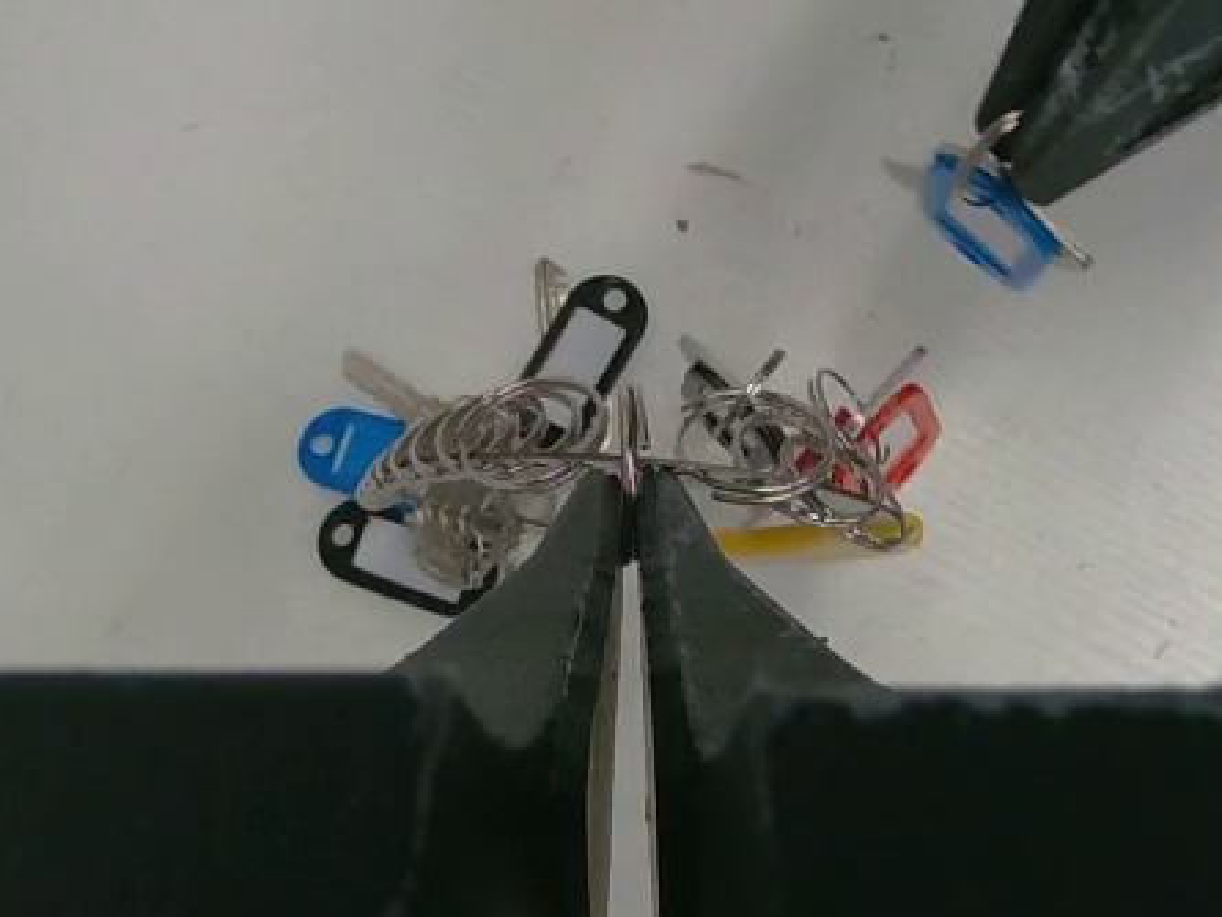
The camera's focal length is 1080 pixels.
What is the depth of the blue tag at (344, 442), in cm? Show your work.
Real size ≈ 2.3 cm
Endpoints: (313, 480), (369, 412)
Apparent size = sqrt((369 - 313)^2 + (480 - 412)^2) = 88 px
Distance from the camera = focal length * real size / apparent size = 1080 * 2.3 / 88 = 28.2 cm
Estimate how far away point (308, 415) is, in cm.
28.8
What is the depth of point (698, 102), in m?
0.287
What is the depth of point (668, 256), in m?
0.282
